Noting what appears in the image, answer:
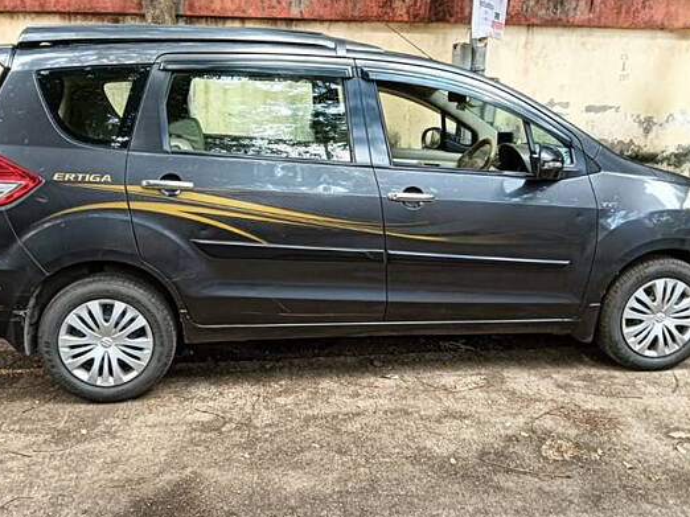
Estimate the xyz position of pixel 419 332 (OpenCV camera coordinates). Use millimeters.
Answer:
(414, 411, 3498)

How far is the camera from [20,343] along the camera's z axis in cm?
308

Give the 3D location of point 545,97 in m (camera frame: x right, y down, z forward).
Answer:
(2.06, -1.66, 6.48)

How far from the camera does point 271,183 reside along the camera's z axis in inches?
124

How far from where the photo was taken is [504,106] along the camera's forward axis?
3.43 meters

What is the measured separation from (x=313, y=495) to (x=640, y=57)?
5832mm

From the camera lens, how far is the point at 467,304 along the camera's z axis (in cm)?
345

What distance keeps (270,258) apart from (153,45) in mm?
1234

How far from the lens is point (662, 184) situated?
3553 mm

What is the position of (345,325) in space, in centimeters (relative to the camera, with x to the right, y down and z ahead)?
(0, 36, 339)

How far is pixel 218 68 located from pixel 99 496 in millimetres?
2082

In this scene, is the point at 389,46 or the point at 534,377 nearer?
the point at 534,377

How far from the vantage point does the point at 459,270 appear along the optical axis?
11.1ft

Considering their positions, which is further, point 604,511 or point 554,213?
point 554,213

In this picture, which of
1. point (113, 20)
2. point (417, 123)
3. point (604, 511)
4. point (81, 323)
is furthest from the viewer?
point (113, 20)

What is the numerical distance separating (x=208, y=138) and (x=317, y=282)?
94 centimetres

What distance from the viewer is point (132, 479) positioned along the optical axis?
2597 millimetres

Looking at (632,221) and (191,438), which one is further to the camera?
(632,221)

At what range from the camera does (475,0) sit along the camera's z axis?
4808 millimetres

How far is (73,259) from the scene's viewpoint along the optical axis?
302 cm

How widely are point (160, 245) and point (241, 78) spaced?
38.0 inches

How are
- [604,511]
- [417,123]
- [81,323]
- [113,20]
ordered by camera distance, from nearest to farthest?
[604,511] < [81,323] < [417,123] < [113,20]

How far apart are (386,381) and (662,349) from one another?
1.62m
